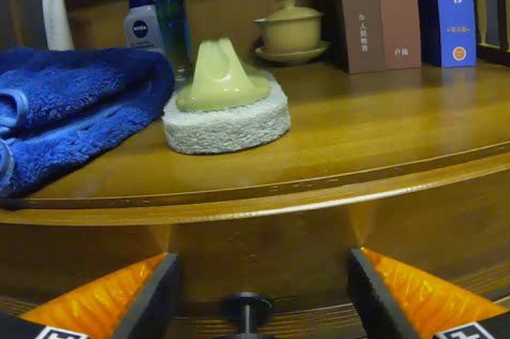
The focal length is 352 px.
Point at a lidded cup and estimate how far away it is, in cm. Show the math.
Pixel: (289, 28)
Endpoints: (260, 30), (321, 30)
Apparent span = 321 - 260 = 61 px
Real span ≈ 6.6 cm
Depth = focal length * real span / apparent span = 352 * 6.6 / 61 = 38.1 cm
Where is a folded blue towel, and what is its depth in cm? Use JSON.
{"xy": [35, 115], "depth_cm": 16.6}
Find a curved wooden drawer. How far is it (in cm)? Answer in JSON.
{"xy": [278, 245], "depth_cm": 13.0}
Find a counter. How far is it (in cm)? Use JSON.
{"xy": [428, 128], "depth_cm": 17.5}
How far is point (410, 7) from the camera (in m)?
0.29
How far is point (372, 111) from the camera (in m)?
0.21
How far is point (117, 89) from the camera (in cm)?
22.7
